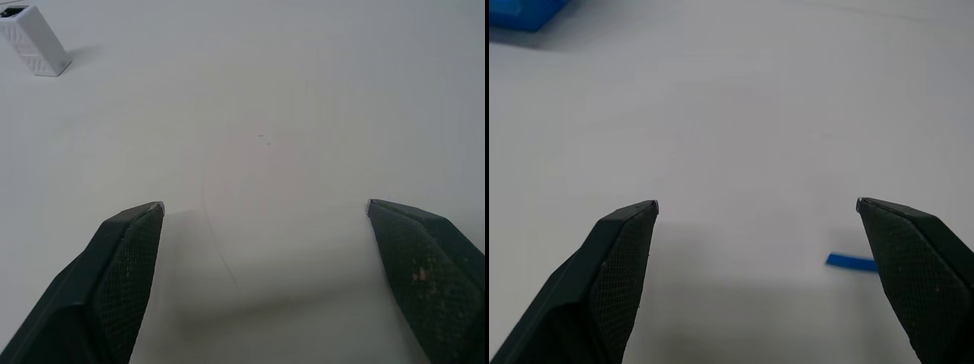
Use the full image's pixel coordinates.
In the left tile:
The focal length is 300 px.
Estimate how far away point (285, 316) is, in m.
0.088
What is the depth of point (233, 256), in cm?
9.8
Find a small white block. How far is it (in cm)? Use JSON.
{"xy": [35, 50], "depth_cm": 17.0}
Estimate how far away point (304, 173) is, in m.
0.114
